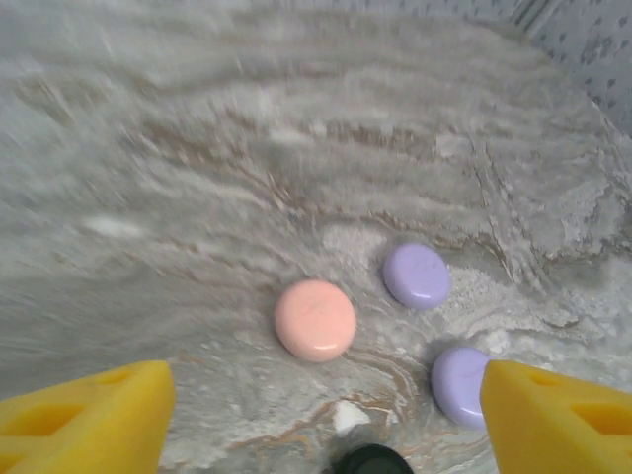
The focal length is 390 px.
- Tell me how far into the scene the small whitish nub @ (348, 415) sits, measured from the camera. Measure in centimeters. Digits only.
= 22.1
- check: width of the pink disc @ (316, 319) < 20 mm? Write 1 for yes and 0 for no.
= 0
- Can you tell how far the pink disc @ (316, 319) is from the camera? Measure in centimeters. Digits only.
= 22.4
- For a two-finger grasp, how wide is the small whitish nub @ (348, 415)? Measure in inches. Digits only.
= 0.7
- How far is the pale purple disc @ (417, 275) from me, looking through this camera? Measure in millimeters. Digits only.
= 268
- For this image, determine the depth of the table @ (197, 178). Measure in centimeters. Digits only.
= 27.5
